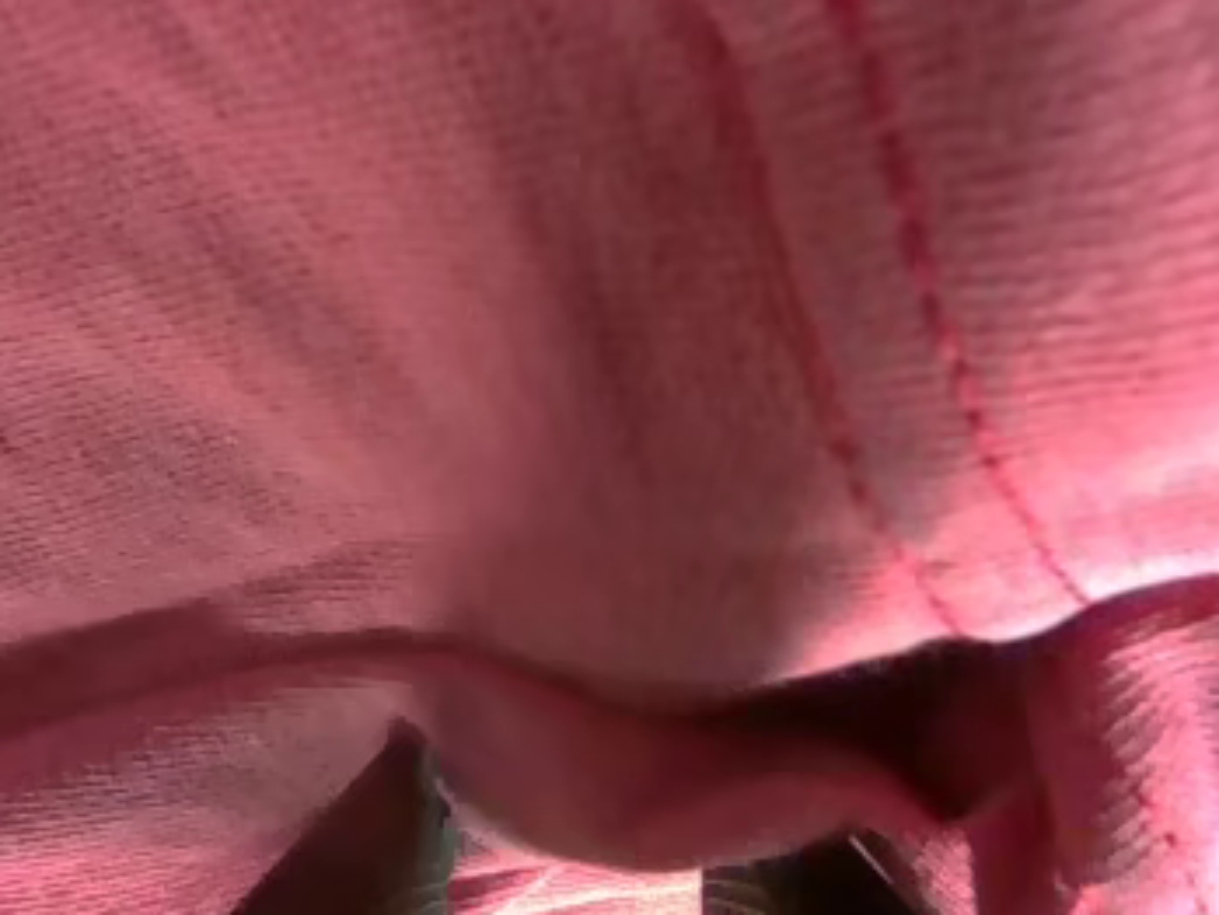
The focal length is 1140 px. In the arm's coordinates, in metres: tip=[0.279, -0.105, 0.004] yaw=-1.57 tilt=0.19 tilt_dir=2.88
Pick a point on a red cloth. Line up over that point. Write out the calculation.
Red cloth: pixel (319, 253)
Spot straight below the gripper: (567, 806)
Error right in the image ≈ -0.017 m
Error up in the image ≈ 0.047 m
Image right, in the arm's axes = (cos(yaw), sin(yaw)) = (cos(-1.57), sin(-1.57)) = (0.001, -1.000)
Image up, in the arm's axes = (-sin(yaw), cos(yaw)) = (1.000, 0.001)
Move = error right * image right + error up * image up = -0.017 * (0.001, -1.000) + 0.047 * (1.000, 0.001) = (0.047, 0.017) m
Target = tip + move = (0.279, -0.105) + (0.047, 0.017) = (0.326, -0.088) m
Length of the move = sqrt(0.047^2 + 0.017^2) = 0.050 m
Lined up already (within 0.02 m)? 0.050 >= 0.02, so no
